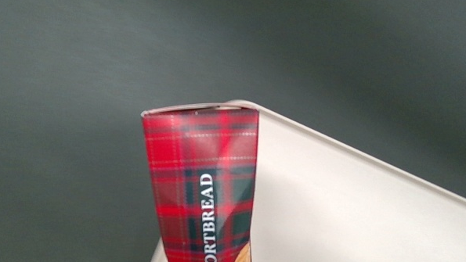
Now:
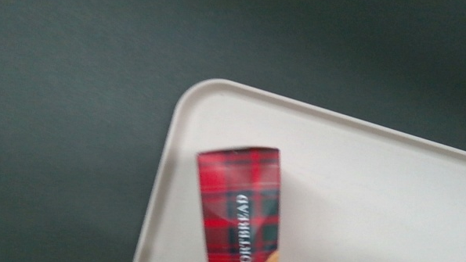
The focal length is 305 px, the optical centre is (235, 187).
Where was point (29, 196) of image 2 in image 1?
[84, 173]
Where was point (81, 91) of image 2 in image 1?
[135, 96]
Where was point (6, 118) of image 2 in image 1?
[73, 109]
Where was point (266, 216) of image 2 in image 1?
moved
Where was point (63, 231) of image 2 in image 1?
[109, 203]
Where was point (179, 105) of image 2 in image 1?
hidden
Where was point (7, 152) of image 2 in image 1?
[70, 136]
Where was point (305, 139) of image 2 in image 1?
[303, 154]
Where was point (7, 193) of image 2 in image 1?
[67, 169]
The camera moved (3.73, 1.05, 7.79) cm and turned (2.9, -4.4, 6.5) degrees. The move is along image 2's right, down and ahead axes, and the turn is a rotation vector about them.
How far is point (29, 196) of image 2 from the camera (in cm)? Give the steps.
In image 1: (84, 173)
Lens distortion: small
Corrected for the turn = (84, 173) rotated by (-2.9, 4.4, -6.5) degrees = (112, 204)
Shift in x = 112 - 29 = 83 px
Pixels from centre = 112 - 235 = -123 px
Depth = (focal length * move right - pixels from centre * move ahead) / shift = (305 * 3.73 - (-123) * 7.79) / 83 = (1137.65 - (-958.17)) / 83 = 2095.82 / 83 = 25.3 cm
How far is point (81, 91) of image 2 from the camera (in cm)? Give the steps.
In image 1: (135, 96)
Lens distortion: small
Corrected for the turn = (135, 96) rotated by (-2.9, 4.4, -6.5) degrees = (153, 125)
Shift in x = 153 - 81 = 72 px
Pixels from centre = 153 - 235 = -82 px
Depth = (focal length * move right - pixels from centre * move ahead) / shift = (305 * 3.73 - (-82) * 7.79) / 72 = (1137.65 - (-638.78)) / 72 = 1776.43 / 72 = 24.7 cm
